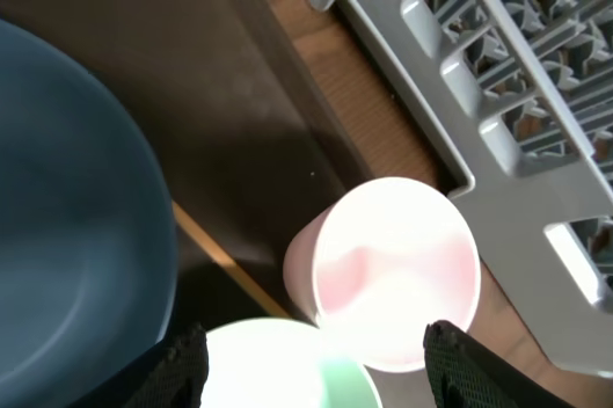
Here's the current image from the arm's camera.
What 3D move, in the hand's own frame, puts the fingertips on the dishwasher rack at pixel (559, 67)? Roughly is fine. -> 0.19 m to the right, 0.04 m up, 0.24 m forward
